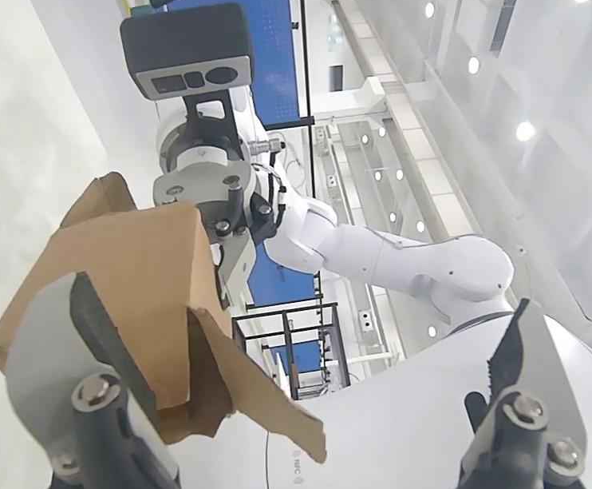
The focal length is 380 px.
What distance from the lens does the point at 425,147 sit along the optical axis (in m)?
6.171

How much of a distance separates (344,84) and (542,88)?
12.172 feet

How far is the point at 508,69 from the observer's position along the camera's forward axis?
15.754 ft

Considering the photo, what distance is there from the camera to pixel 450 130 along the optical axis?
5699 mm

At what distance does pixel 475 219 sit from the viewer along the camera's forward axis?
5340 mm

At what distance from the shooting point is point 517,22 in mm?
4572

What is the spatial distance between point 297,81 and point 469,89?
3638 millimetres

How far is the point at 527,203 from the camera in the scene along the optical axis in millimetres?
4741

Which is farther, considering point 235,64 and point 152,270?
point 235,64

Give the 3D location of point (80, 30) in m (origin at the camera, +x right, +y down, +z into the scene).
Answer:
(-1.055, -1.043, 1.959)

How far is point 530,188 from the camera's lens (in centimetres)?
464.5

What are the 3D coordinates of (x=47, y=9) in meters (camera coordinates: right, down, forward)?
(-1.038, -0.978, 1.665)

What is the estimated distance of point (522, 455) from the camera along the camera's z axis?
0.214ft

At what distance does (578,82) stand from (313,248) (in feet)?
15.853

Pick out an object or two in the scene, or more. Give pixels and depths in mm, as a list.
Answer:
- carton (125, 286): 166 mm

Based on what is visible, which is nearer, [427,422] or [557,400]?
[557,400]

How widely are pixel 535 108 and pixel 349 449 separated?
526.4 cm

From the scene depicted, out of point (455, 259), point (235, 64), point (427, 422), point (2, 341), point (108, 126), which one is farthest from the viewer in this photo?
point (108, 126)
